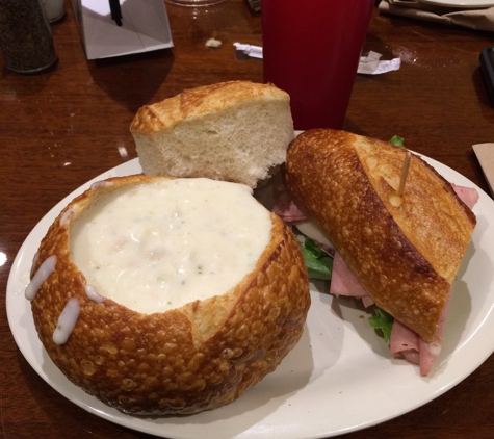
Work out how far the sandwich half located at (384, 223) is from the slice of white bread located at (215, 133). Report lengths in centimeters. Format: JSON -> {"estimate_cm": 10.2}
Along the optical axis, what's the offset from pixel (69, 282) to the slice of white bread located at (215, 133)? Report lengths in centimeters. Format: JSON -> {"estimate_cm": 5.9}
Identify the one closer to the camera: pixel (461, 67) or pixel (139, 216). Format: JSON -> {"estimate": "pixel (139, 216)"}
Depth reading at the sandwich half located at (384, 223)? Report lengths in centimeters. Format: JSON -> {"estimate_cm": 36.0}
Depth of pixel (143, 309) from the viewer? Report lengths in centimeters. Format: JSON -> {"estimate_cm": 31.6}
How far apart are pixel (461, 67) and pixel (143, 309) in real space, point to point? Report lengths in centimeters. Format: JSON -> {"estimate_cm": 36.7}
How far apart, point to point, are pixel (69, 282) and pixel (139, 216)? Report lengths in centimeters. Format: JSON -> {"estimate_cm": 4.9}
